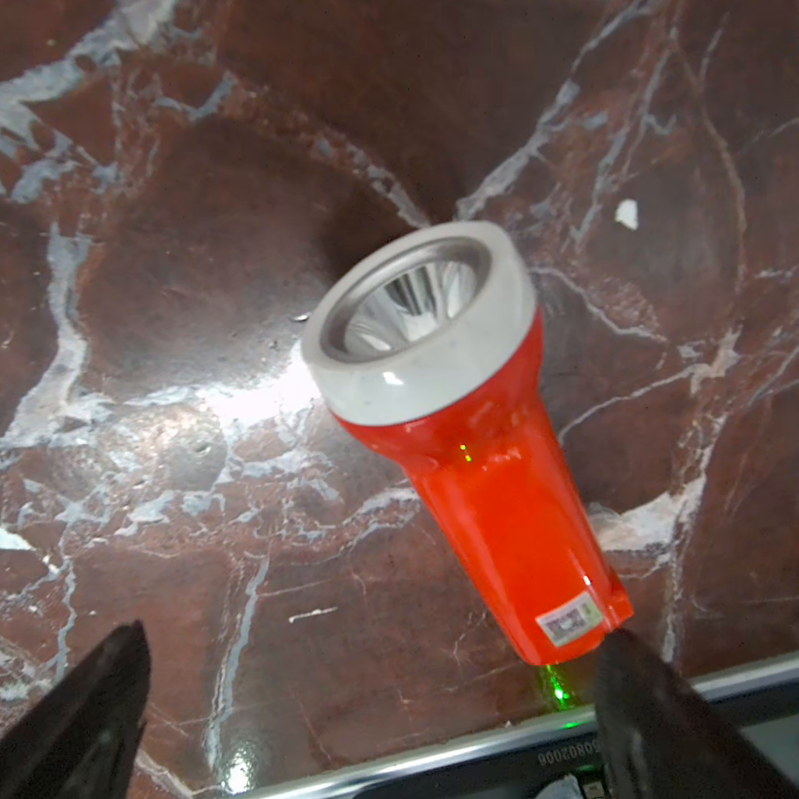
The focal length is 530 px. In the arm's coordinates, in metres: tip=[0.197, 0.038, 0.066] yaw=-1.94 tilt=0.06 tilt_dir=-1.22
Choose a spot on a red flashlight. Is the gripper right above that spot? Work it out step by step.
Red flashlight: at (422, 342)
Spot straight below the gripper: (360, 441)
Error right in the image ≈ 0.010 m
Error up in the image ≈ 0.049 m
Image right, in the arm's axes = (cos(yaw), sin(yaw)) = (cos(-1.94), sin(-1.94)) = (-0.361, -0.933)
Image up, in the arm's axes = (-sin(yaw), cos(yaw)) = (0.933, -0.361)
Move = error right * image right + error up * image up = 0.010 * (-0.361, -0.933) + 0.049 * (0.933, -0.361) = (0.042, -0.027) m
Target = tip + move = (0.197, 0.038) + (0.042, -0.027) = (0.239, 0.011) m
Length of the move = sqrt(0.042^2 + (-0.027)^2) = 0.050 m
Lined up (within 0.02 m)? 0.050 >= 0.02, so no
